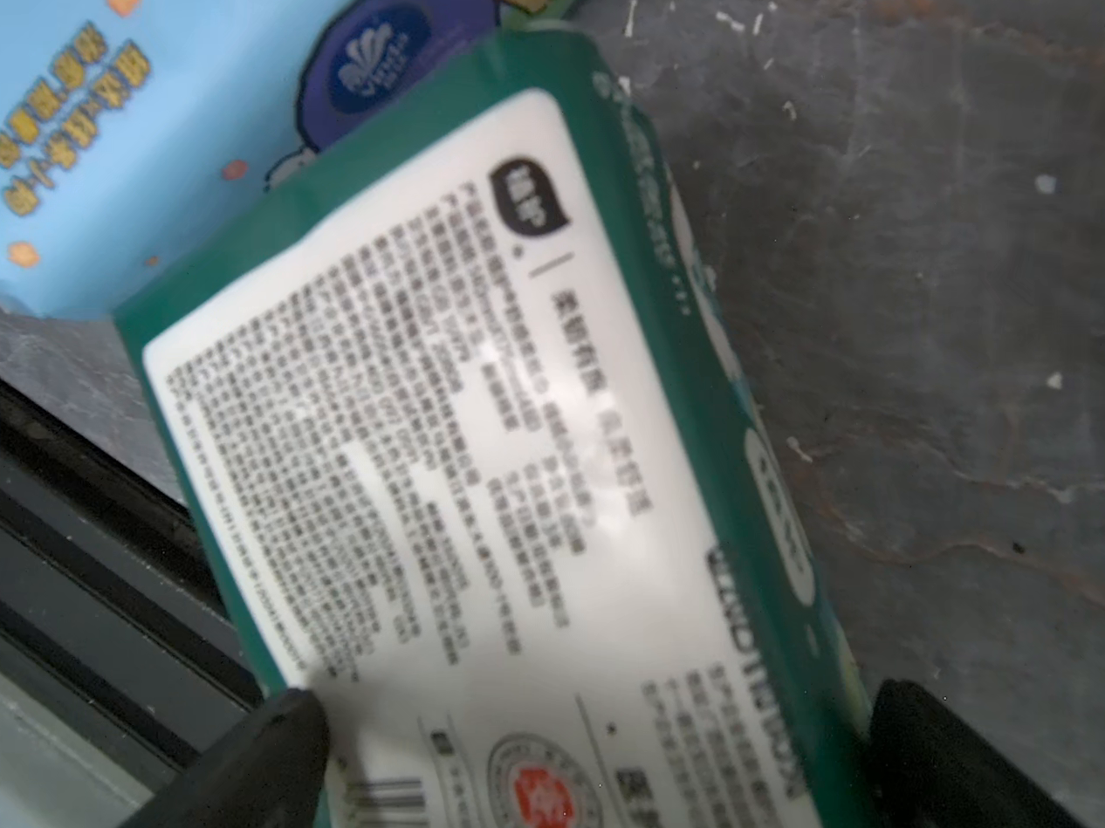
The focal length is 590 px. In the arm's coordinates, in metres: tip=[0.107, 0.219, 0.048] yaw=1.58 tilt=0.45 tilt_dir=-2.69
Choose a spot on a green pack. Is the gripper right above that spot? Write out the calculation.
Green pack: at (443, 377)
Going straight down, the gripper lands at: (601, 715)
Offset right in the picture ≈ -0.016 m
Offset up in the picture ≈ 0.052 m
Picture right, in the arm's axes = (cos(yaw), sin(yaw)) = (cos(1.58), sin(1.58)) = (-0.009, 1.000)
Picture up, in the arm's axes = (-sin(yaw), cos(yaw)) = (-1.000, -0.009)
Move = offset right * picture right + offset up * picture up = -0.016 * (-0.009, 1.000) + 0.052 * (-1.000, -0.009) = (-0.052, -0.016) m
Target = tip + move = (0.107, 0.219) + (-0.052, -0.016) = (0.055, 0.203) m
Length of the move = sqrt((-0.052)^2 + (-0.016)^2) = 0.054 m
Lined up (within 0.02 m)? 0.054 >= 0.02, so no
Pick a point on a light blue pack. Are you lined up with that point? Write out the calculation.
Light blue pack: at (118, 36)
Going straight down, the gripper lands at: (601, 715)
Offset right in the picture ≈ -0.068 m
Offset up in the picture ≈ 0.098 m
Picture right, in the arm's axes = (cos(yaw), sin(yaw)) = (cos(1.58), sin(1.58)) = (-0.009, 1.000)
Picture up, in the arm's axes = (-sin(yaw), cos(yaw)) = (-1.000, -0.009)
Move = offset right * picture right + offset up * picture up = -0.068 * (-0.009, 1.000) + 0.098 * (-1.000, -0.009) = (-0.097, -0.069) m
Target = tip + move = (0.107, 0.219) + (-0.097, -0.069) = (0.010, 0.150) m
Length of the move = sqrt((-0.097)^2 + (-0.069)^2) = 0.119 m
Lined up (within 0.02 m)? 0.119 >= 0.02, so no
